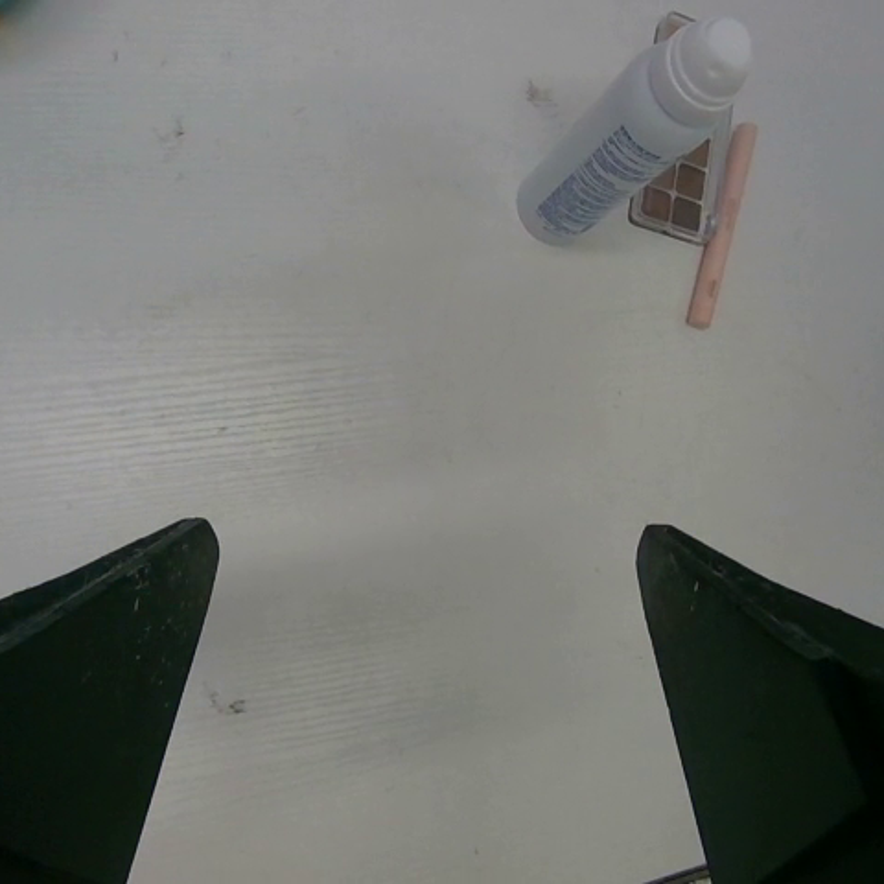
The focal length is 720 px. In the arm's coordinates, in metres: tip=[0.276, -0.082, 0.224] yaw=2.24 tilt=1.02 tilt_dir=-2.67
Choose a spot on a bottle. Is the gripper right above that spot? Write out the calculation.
Bottle: pixel (663, 105)
Spot straight below the gripper: (311, 531)
Gap right in the picture ≈ 0.111 m
Gap up in the picture ≈ 0.160 m
Picture right, in the arm's axes = (cos(yaw), sin(yaw)) = (cos(2.24), sin(2.24)) = (-0.620, 0.784)
Picture up, in the arm's axes = (-sin(yaw), cos(yaw)) = (-0.784, -0.620)
Move = gap right * picture right + gap up * picture up = 0.111 * (-0.620, 0.784) + 0.160 * (-0.784, -0.620) = (-0.194, -0.012) m
Target = tip + move = (0.276, -0.082) + (-0.194, -0.012) = (0.082, -0.094) m
Distance to move = sqrt((-0.194)^2 + (-0.012)^2) = 0.194 m
Lined up (within 0.02 m)? 0.194 >= 0.02, so no
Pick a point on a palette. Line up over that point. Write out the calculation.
Palette: pixel (674, 207)
Spot straight below the gripper: (311, 531)
Gap right in the picture ≈ 0.200 m
Gap up in the picture ≈ 0.186 m
Picture right, in the arm's axes = (cos(yaw), sin(yaw)) = (cos(2.24), sin(2.24)) = (-0.620, 0.784)
Picture up, in the arm's axes = (-sin(yaw), cos(yaw)) = (-0.784, -0.620)
Move = gap right * picture right + gap up * picture up = 0.200 * (-0.620, 0.784) + 0.186 * (-0.784, -0.620) = (-0.270, 0.041) m
Target = tip + move = (0.276, -0.082) + (-0.270, 0.041) = (0.006, -0.041) m
Distance to move = sqrt((-0.270)^2 + 0.041^2) = 0.273 m
Lined up before the move (within 0.02 m)? 0.273 >= 0.02, so no
